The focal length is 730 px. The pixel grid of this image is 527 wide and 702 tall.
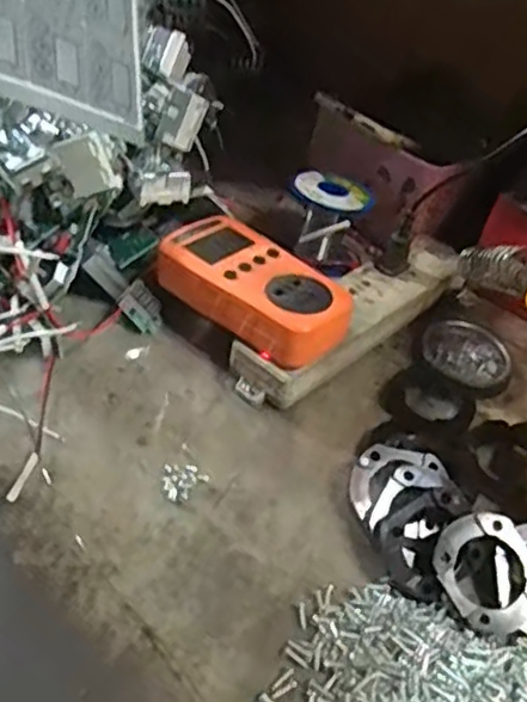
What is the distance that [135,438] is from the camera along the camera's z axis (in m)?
0.427

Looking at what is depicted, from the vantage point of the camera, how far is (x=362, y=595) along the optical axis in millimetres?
375

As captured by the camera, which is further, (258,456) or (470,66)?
(470,66)

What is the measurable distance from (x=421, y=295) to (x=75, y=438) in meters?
0.272

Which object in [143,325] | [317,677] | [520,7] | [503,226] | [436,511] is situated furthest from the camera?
[520,7]

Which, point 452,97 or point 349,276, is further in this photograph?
point 452,97

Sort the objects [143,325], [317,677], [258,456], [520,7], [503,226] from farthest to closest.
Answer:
[520,7], [503,226], [143,325], [258,456], [317,677]

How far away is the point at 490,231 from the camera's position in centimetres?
58.5

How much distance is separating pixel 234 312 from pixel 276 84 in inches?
17.11

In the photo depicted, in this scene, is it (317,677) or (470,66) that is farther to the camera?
(470,66)

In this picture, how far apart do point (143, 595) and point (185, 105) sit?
0.308 meters

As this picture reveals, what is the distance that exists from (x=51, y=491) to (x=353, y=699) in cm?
18.5

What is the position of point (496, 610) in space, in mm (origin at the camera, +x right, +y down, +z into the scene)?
(120, 133, 372)

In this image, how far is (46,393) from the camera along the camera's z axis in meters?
0.439

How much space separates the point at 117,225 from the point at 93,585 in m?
0.267

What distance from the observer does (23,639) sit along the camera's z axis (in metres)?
0.344

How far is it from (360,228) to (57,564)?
0.388 m

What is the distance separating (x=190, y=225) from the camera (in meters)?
0.494

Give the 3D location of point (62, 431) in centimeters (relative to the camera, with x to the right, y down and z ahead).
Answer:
(-11.6, 4.7, 42.0)

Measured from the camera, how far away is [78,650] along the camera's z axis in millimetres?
342

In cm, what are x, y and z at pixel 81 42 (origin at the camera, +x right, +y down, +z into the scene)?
(-8.7, -14.8, 35.0)

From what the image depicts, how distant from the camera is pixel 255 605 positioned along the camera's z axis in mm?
366

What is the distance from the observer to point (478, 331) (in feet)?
1.812
